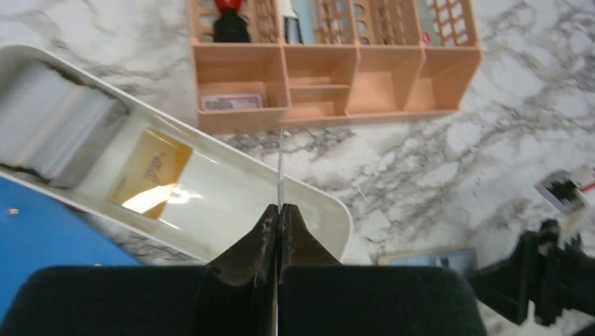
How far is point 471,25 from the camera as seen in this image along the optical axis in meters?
0.366

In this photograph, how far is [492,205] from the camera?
0.454 meters

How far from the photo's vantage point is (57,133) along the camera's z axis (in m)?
0.265

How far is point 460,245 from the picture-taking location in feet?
1.409

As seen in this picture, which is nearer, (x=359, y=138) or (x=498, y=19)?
(x=359, y=138)

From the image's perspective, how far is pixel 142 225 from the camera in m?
0.322

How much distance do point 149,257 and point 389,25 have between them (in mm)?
390

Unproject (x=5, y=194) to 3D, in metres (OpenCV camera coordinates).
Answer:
(-0.259, 0.024, 0.277)

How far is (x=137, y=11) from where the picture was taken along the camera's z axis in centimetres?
35.1

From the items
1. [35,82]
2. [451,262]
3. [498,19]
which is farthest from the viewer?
[498,19]

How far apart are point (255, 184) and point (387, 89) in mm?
204

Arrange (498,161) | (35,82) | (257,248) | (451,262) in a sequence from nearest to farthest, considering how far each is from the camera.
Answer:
1. (257,248)
2. (35,82)
3. (451,262)
4. (498,161)

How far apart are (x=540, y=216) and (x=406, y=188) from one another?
24.0cm

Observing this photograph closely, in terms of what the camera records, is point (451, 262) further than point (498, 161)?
No

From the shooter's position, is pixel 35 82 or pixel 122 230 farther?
pixel 122 230

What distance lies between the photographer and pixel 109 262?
11.58 inches

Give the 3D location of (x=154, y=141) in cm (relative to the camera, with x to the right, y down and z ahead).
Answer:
(-15.2, -2.8, 33.3)

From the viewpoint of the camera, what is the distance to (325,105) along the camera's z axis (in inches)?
15.17

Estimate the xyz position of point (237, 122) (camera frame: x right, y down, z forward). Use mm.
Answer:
(-60, -46, 315)

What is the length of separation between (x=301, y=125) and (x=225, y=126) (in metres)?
0.090

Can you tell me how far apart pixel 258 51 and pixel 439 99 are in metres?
0.270

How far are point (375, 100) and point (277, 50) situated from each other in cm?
15.0

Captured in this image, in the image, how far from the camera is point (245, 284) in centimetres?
4.3
